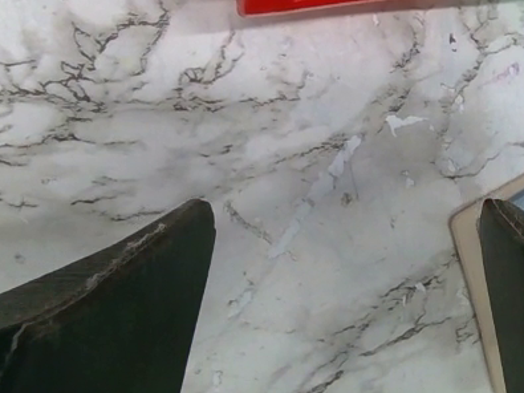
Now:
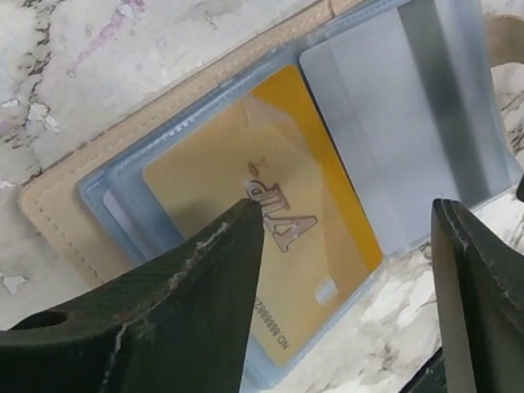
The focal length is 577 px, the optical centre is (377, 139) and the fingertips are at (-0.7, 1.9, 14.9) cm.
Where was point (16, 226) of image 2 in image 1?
[425, 153]
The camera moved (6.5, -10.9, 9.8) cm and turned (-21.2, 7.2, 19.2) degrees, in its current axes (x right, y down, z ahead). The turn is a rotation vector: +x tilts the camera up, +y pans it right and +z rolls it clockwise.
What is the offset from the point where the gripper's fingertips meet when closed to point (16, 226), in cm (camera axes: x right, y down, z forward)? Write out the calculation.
In image 1: (425, 153)
Lens distortion: small
With the camera's turn undone = (425, 153) rotated by (21.2, -7.2, -19.2) degrees = (318, -70)
Shift in x = 318 − 16 = 302 px
Pixels from centre = 318 − 377 = -59 px
Depth = (focal length × move right − pixels from centre × move ahead) / shift = (577 × 6.5 − (-59) × 9.8) / 302 = (3750.5 − (-578.2)) / 302 = 4328.7 / 302 = 14.3 cm
Right of the camera ≈ -9.1 cm
Down from the camera ≈ 2.2 cm
From the fingertips = (right, down, depth) − fingertips = (-9.1, 2.2, 14.3) − (-0.7, 1.9, 14.9) = (-8.4, 0.3, -0.6) cm
Would closing now pinch that exact spot? no
